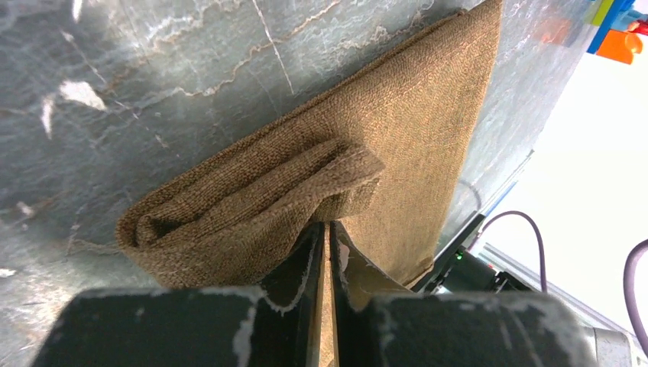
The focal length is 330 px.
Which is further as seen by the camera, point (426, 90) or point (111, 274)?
point (426, 90)

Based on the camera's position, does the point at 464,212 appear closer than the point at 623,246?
Yes

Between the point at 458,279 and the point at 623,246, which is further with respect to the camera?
the point at 623,246

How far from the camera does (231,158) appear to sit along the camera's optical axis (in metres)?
0.097

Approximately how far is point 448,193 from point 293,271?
0.581 ft

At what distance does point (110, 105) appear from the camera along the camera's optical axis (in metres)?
0.068

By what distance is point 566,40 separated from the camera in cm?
33.8

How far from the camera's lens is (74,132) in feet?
0.215

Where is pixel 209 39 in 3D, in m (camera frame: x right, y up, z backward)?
(-0.027, 0.033, -0.075)

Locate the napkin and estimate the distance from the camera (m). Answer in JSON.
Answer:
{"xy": [413, 130], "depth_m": 0.150}

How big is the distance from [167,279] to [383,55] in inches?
4.13

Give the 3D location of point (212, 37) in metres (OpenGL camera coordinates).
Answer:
(-0.027, 0.034, -0.076)

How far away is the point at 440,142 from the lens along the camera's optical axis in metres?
0.178

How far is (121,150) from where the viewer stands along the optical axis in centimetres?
7.4

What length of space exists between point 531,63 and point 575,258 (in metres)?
0.554

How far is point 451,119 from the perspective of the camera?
0.554ft

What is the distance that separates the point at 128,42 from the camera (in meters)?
0.064

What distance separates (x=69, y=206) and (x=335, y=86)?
0.271 ft
